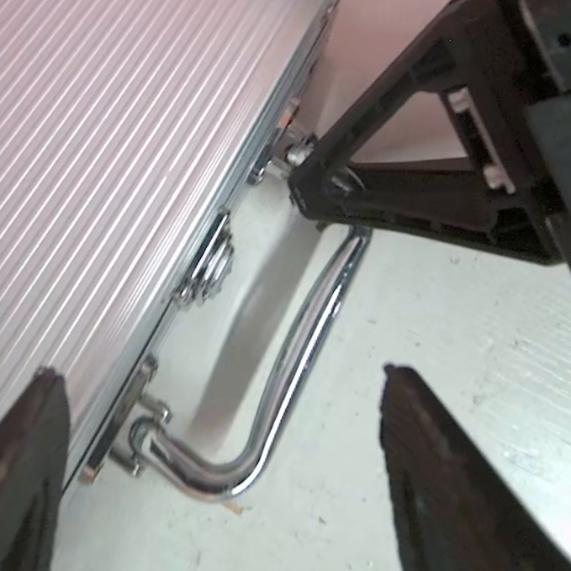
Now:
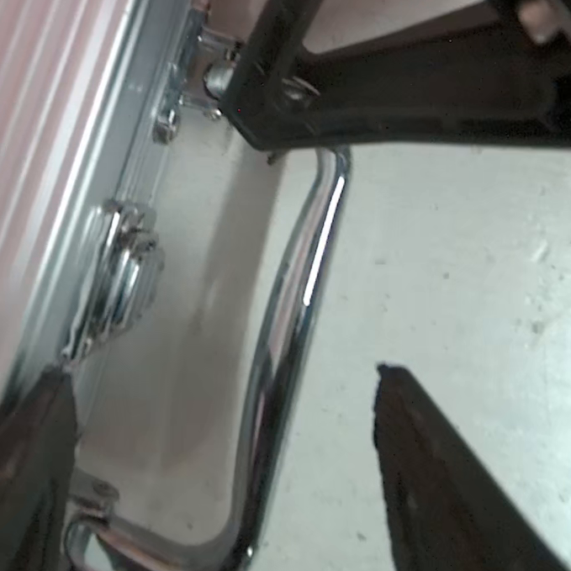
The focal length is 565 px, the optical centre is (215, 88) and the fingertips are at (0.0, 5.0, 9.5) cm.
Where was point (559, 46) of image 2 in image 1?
[501, 192]
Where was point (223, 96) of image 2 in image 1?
[294, 171]
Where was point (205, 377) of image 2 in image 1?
[232, 368]
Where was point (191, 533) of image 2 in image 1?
[214, 455]
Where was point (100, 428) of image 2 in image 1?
[166, 370]
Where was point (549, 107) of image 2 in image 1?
[492, 226]
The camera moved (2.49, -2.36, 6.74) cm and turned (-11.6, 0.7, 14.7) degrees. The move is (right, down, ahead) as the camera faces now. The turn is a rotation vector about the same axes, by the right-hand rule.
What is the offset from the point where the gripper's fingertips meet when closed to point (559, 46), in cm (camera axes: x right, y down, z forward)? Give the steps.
Same point in image 1: (501, 192)
Lens distortion: small, but non-square pixels can throw off triangulation
Estimated depth: about 7.5 cm
Right of the camera = (x - centre x) * depth / focal length = (559 - 215) * 7.5 / 565 = 4.6 cm
Down from the camera = (y - centre y) * depth / focal length = (46 - 88) * 7.5 / 565 = -0.6 cm
From the fingertips = (right, down, depth) - fingertips = (4.6, -0.6, 7.5) - (0.0, 5.0, 9.5) = (4.6, -5.6, -2.0) cm
Would the fingertips close on that exact spot? no
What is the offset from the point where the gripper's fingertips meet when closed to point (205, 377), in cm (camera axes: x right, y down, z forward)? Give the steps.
Same point in image 1: (232, 368)
Lens distortion: small
Corrected for the turn = (232, 368) rotated by (11.6, -0.7, -14.7) degrees = (276, 227)
Parallax in y = 227 - 377 = -150 px
Pixels from centre = 227 - 88 = 139 px
Depth = (focal length * move down - pixels from centre * move ahead) / parallax = (565 * (-2.36) - 139 * 6.74) / (-150) = (-1333.4 - 936.86) / (-150) = -2270.26 / (-150) = 15.1 cm
Right of the camera: about -0.3 cm
Down from the camera: about 7.2 cm
From the fingertips = (right, down, depth) - fingertips = (-0.3, 7.2, 15.1) - (0.0, 5.0, 9.5) = (-0.3, 2.2, 5.6) cm
Would the fingertips close on that exact spot? no
